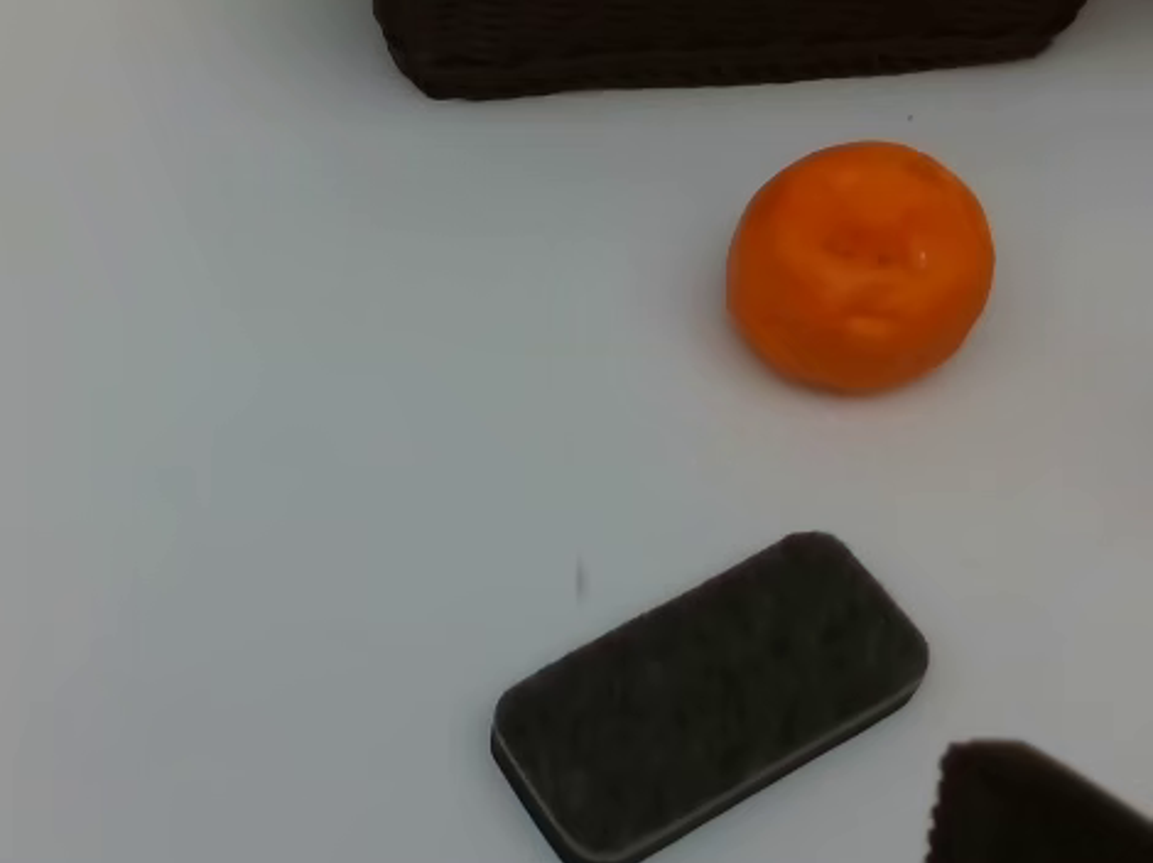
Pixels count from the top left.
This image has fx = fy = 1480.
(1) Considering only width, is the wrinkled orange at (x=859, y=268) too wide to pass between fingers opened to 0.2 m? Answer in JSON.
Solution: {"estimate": false}
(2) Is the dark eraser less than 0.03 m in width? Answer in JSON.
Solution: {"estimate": false}
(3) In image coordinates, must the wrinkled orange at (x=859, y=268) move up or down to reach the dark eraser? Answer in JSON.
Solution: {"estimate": "down"}
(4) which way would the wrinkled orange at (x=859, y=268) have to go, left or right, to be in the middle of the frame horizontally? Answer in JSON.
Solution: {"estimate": "left"}
